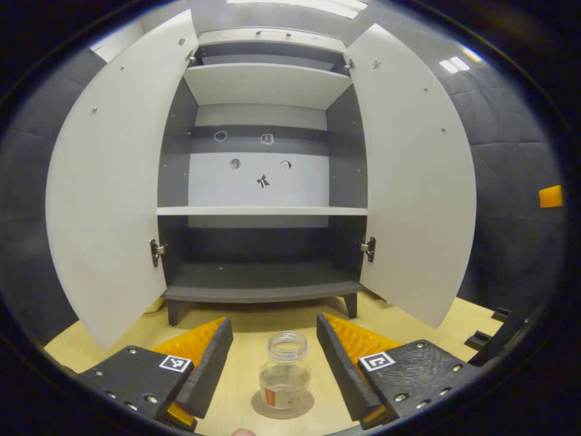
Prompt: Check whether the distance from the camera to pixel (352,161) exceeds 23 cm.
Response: yes

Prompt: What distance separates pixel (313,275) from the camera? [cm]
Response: From the lens, pixel (313,275) is about 51.9 cm away.

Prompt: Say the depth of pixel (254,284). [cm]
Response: The distance between the lens and pixel (254,284) is 44.6 cm.

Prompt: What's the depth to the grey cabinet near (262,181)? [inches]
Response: The grey cabinet near (262,181) is at a depth of 26.3 in.

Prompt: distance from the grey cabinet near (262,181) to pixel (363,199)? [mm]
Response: Between the grey cabinet near (262,181) and pixel (363,199), the distance is 358 mm.

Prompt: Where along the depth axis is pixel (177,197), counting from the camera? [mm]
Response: Pixel (177,197) lies at roughly 503 mm from the camera.

